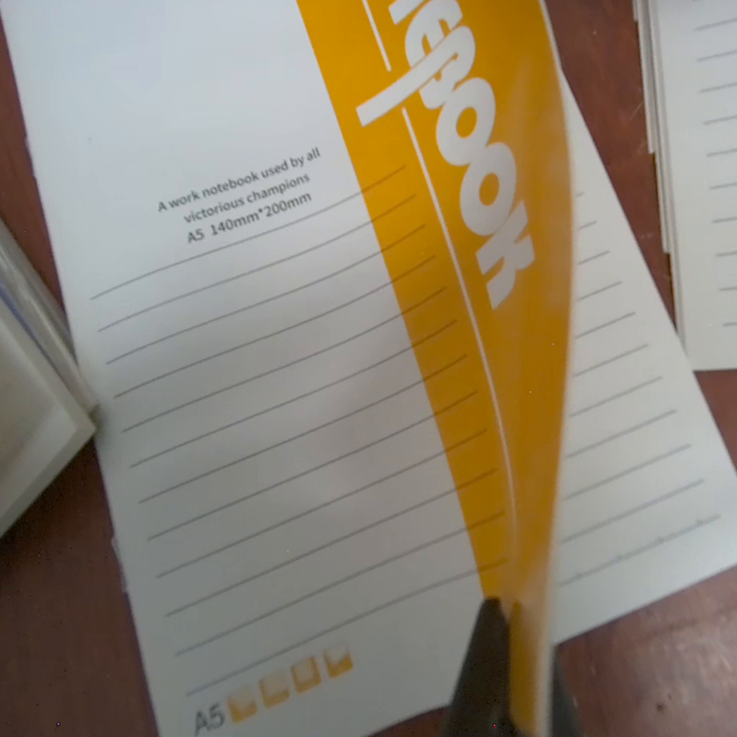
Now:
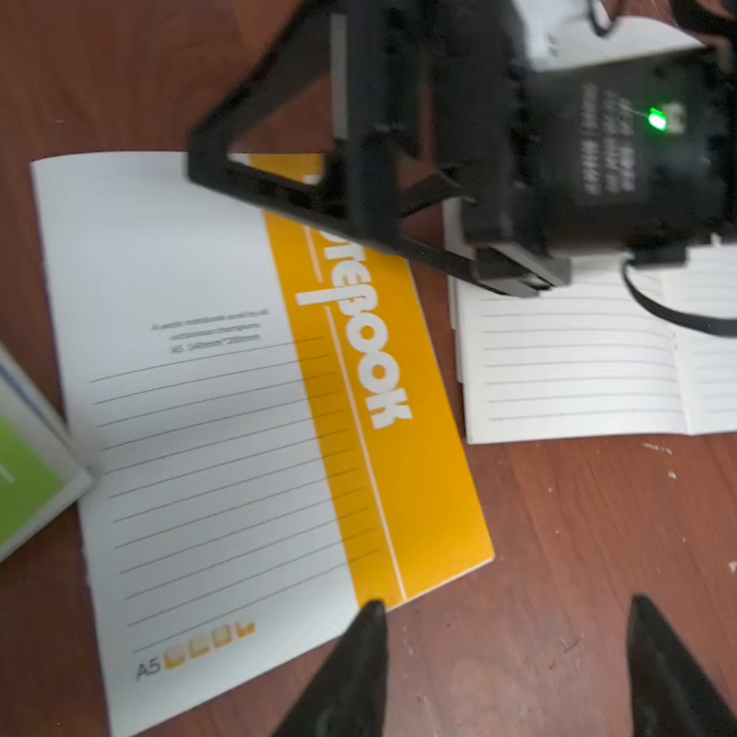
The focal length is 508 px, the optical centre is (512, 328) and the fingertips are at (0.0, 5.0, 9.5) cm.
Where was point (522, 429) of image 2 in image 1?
out of view
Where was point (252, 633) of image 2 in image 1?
[348, 671]
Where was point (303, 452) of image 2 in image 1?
[393, 374]
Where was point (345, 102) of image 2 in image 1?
out of view
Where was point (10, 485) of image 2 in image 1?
out of view
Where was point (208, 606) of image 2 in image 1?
[281, 628]
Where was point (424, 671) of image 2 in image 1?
out of view
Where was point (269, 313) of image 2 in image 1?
[321, 154]
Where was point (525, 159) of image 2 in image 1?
out of view
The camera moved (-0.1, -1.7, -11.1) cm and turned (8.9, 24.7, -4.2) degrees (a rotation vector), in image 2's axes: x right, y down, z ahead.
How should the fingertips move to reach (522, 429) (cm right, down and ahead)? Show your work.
Same point in image 1: out of view, so can't triangulate
Depth ≈ 24.8 cm
Right of the camera ≈ 0.5 cm
Down from the camera ≈ 4.6 cm
Offset = (right, down, depth) - fingertips = (0.5, 4.6, 24.8) - (0.0, 5.0, 9.5) = (0.5, -0.4, 15.3) cm
Between the fingers? no
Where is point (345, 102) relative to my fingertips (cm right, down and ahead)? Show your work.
Same point in image 1: out of view, so can't triangulate
Depth ≈ 12.8 cm
Right of the camera ≈ -4.2 cm
Down from the camera ≈ -5.4 cm
Offset = (right, down, depth) - fingertips = (-4.2, -5.4, 12.8) - (0.0, 5.0, 9.5) = (-4.2, -10.4, 3.3) cm
Between the fingers? no
